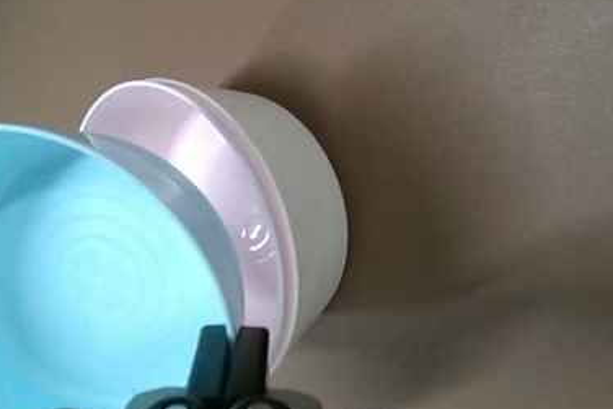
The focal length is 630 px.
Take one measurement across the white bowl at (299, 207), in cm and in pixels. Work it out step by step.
Real size ~ 9.9 cm
Edge pixels: (153, 78), (330, 299)
Size in the image = sqrt((330 - 153)**2 + (299 - 78)**2) = 283 px
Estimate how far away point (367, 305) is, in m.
0.236
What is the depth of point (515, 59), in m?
0.184
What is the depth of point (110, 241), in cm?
19.3
